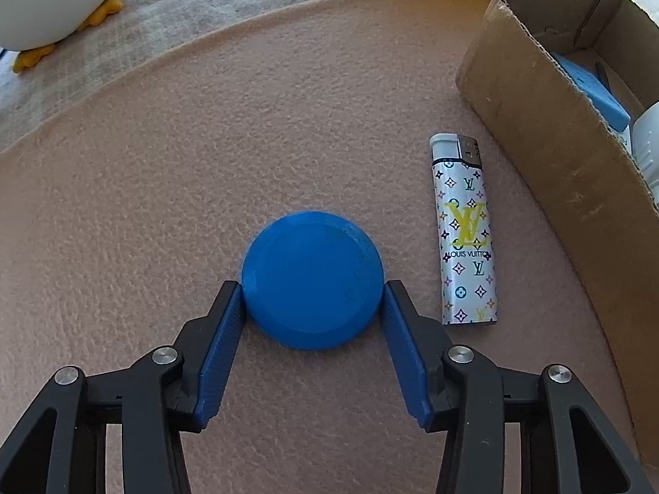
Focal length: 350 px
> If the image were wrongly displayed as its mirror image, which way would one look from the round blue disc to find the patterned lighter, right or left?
Left.
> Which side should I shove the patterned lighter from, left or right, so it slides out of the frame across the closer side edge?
Left.
